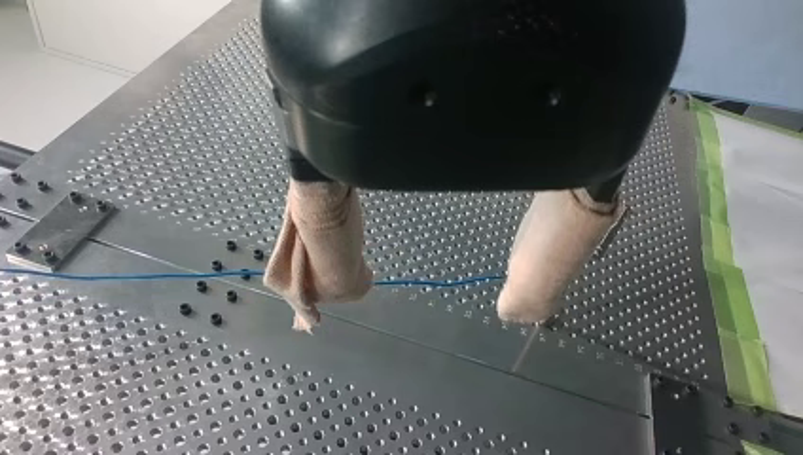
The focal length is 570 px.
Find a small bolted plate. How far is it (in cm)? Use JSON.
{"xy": [46, 245], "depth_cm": 55.4}
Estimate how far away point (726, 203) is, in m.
0.826
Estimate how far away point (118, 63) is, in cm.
182.3
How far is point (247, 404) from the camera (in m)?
0.482
